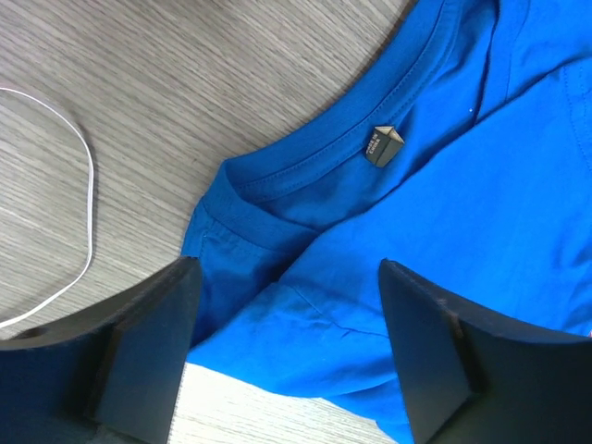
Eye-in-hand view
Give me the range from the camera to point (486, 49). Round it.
17 centimeters
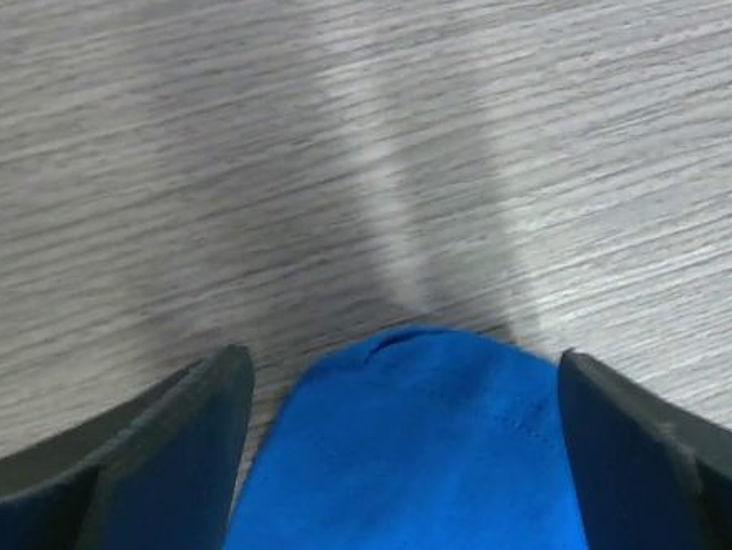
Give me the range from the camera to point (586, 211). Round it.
16 centimeters
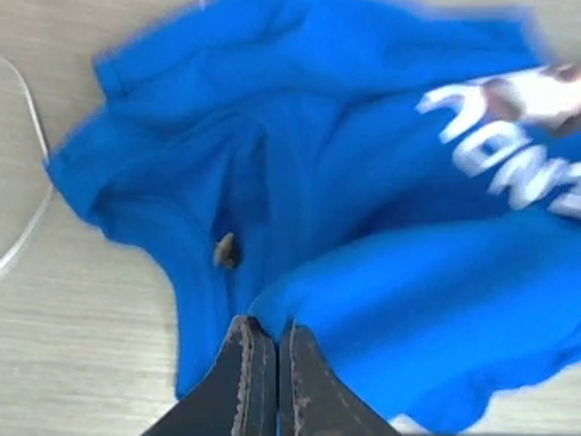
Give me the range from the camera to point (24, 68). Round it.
33 centimeters
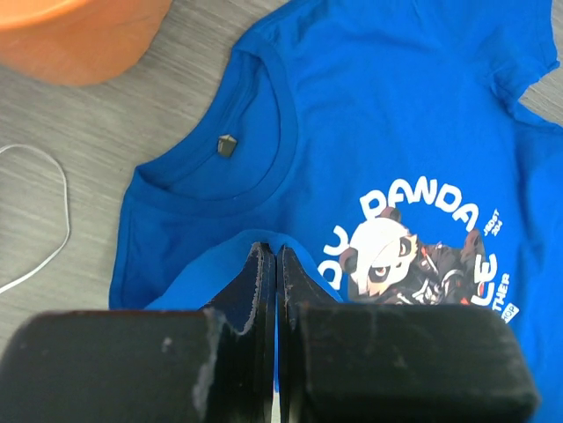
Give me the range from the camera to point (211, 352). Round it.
3 centimeters
